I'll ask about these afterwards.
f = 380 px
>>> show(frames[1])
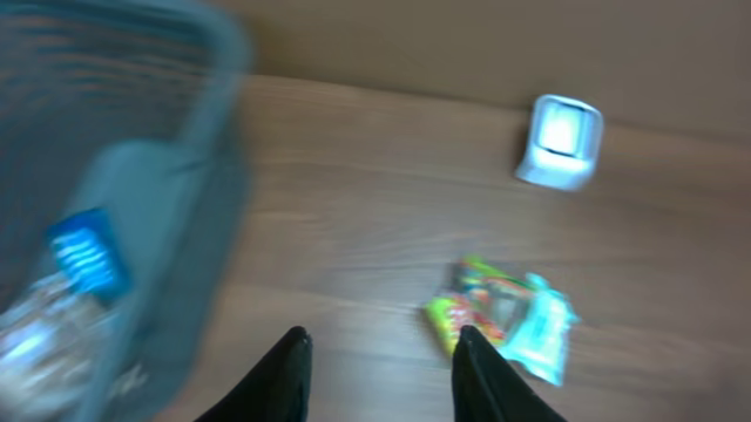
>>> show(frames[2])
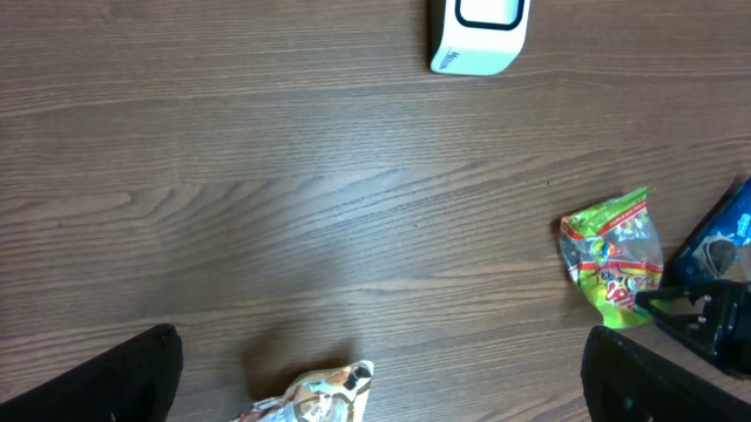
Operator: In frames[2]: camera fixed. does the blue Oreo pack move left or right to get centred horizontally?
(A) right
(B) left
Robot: (B) left
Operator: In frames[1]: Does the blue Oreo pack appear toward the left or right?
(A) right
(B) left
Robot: (B) left
